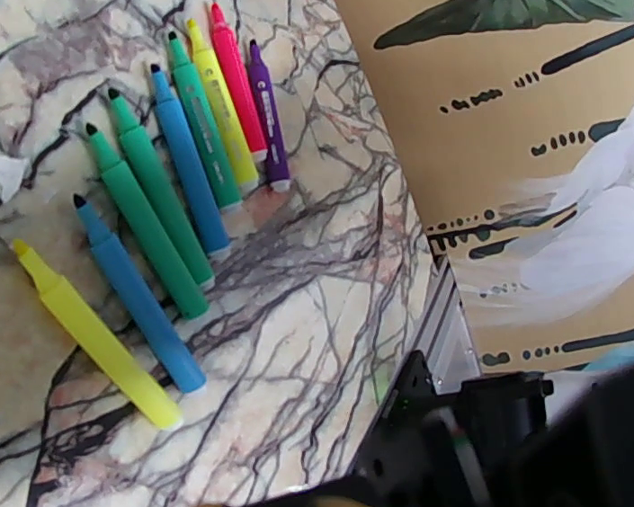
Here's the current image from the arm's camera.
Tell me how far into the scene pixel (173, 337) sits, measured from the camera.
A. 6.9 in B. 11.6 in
B
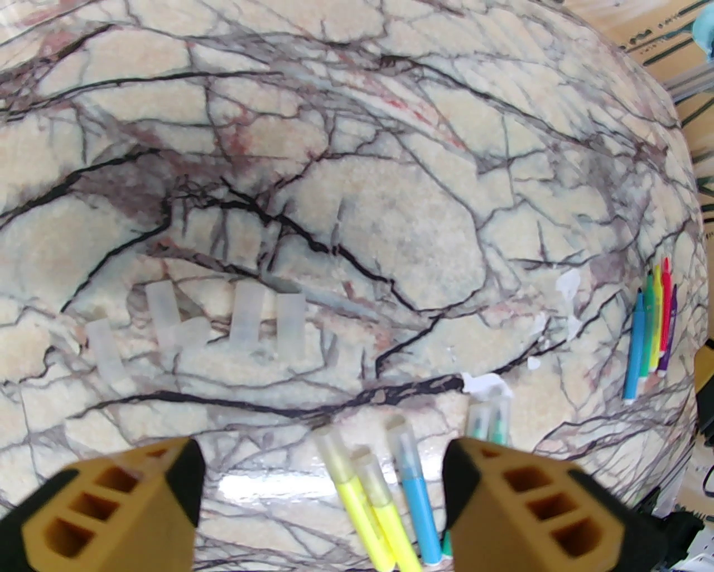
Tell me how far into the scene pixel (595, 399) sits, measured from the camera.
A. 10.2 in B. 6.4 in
A
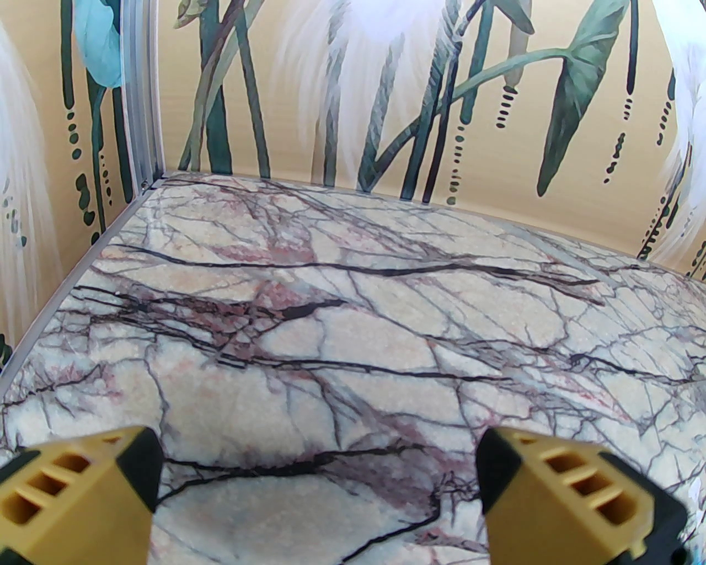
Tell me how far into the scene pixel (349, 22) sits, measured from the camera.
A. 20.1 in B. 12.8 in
B
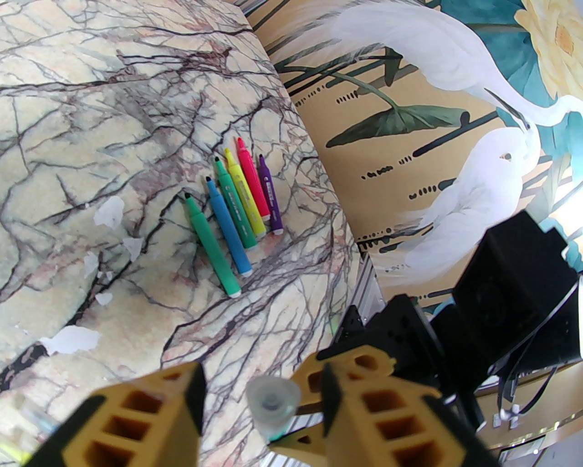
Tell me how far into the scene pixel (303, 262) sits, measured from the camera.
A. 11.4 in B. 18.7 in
B
